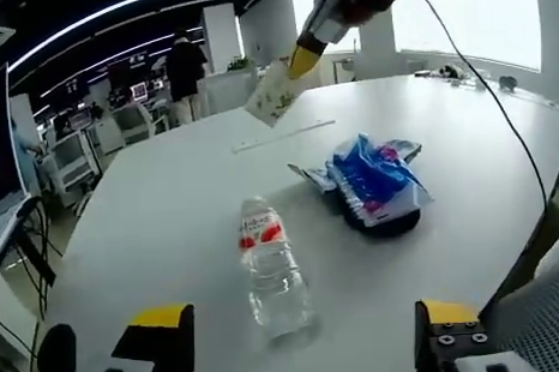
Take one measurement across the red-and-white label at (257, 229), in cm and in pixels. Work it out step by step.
Actual span ~ 4.2 cm
Edge pixels: (241, 234), (281, 224)
Apparent span = sqrt((281 - 241)**2 + (234 - 224)**2) = 41 px
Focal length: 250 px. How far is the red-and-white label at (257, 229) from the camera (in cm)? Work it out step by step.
Depth = focal length * actual span / apparent span = 250 * 4.2 / 41 = 25.6 cm
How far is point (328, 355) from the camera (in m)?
0.175
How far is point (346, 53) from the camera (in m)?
3.268
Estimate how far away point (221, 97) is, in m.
1.661
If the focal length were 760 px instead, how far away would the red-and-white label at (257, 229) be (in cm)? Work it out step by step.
Depth = focal length * actual span / apparent span = 760 * 4.2 / 41 = 77.9 cm
